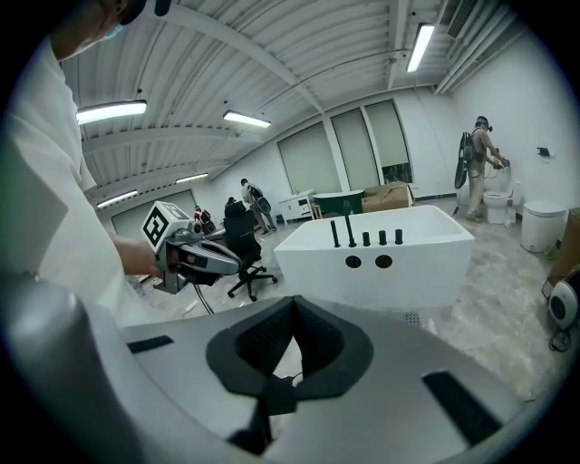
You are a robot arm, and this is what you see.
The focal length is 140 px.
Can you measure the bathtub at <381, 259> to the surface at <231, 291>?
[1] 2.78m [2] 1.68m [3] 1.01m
[2] 1.68m
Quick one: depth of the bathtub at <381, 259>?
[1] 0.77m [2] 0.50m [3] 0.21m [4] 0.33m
[1] 0.77m
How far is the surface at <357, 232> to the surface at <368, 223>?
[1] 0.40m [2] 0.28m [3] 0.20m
[3] 0.20m
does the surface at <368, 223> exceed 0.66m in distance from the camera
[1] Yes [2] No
[1] Yes
